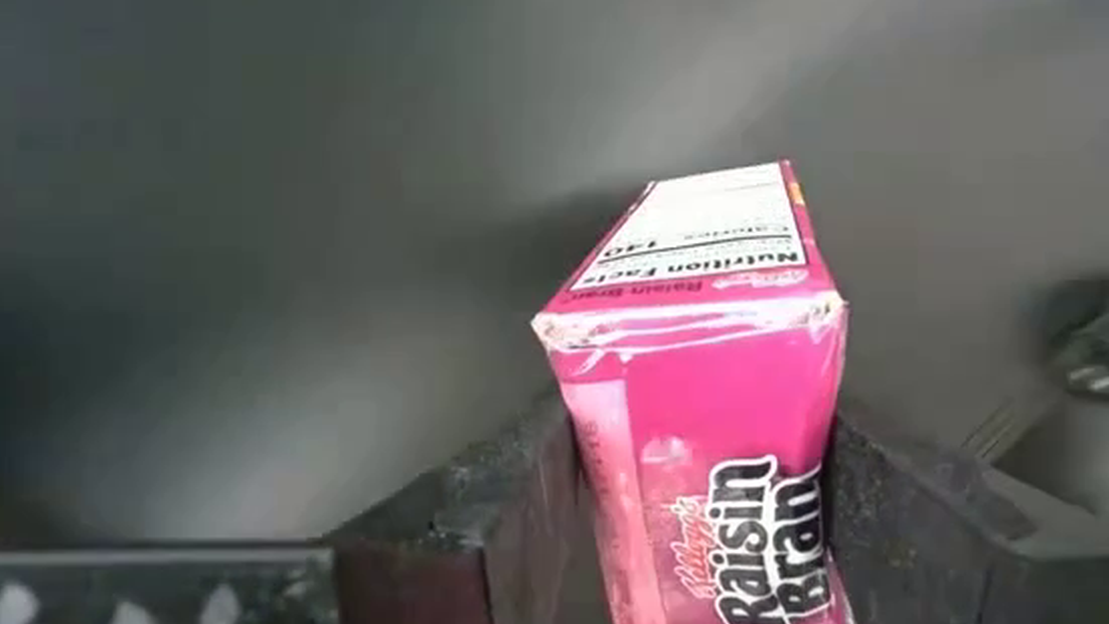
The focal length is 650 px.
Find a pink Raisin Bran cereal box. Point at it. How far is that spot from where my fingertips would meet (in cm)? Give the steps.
Where the fingertips would meet: at (694, 407), depth ~ 11.0 cm
Pink Raisin Bran cereal box: at (693, 325), depth ~ 8.1 cm
Forward = object depth - fingertip depth = 8.1 - 11.0 = -2.9 cm
Right of the fingertips ~ -0.3 cm
Down from the fingertips ~ -1.5 cm
Total distance = sqrt(forward**2 + right**2 + down**2) = sqrt((-2.9)**2 + (-0.3)**2 + (-1.5)**2) = 3.3 cm
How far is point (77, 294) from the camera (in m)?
0.241
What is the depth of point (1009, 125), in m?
0.304
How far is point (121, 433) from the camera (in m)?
0.252
